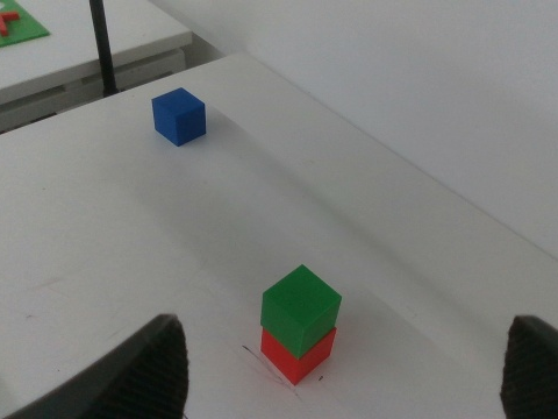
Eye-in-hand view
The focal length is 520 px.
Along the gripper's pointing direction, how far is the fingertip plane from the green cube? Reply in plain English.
About 28.9 cm along the axis.
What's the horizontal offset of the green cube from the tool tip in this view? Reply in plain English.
Maybe 2.2 cm left.
